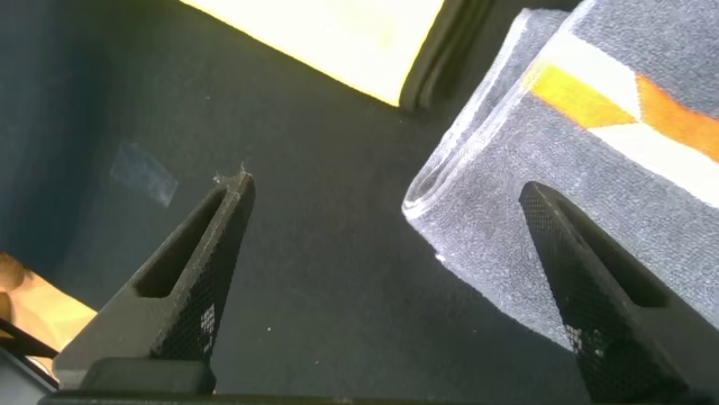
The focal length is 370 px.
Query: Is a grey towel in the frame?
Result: Yes
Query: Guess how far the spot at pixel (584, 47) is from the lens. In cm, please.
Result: About 17.6 cm from the camera.
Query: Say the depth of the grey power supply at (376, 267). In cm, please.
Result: I'd need a view that shows the grey power supply, and this one doesn't.
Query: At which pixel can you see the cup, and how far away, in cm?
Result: I can't find the cup in this picture.
